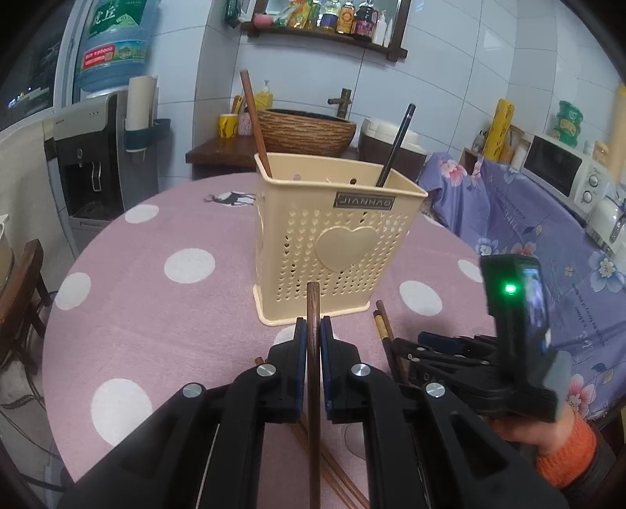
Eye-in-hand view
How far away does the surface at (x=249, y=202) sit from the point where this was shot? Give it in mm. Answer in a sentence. The camera is separated from the surface at (x=249, y=202) by 442 mm.
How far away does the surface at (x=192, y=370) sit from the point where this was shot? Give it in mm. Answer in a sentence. The camera is separated from the surface at (x=192, y=370) by 182 mm.
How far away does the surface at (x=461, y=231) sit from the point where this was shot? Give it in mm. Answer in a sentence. The camera is separated from the surface at (x=461, y=231) by 759 mm.
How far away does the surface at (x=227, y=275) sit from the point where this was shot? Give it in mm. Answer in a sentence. The camera is separated from the surface at (x=227, y=275) by 285 mm.
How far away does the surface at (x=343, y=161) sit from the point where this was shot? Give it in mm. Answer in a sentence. The camera is separated from the surface at (x=343, y=161) by 217 mm.
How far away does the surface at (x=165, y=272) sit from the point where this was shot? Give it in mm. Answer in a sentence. The camera is separated from the surface at (x=165, y=272) by 265 mm.
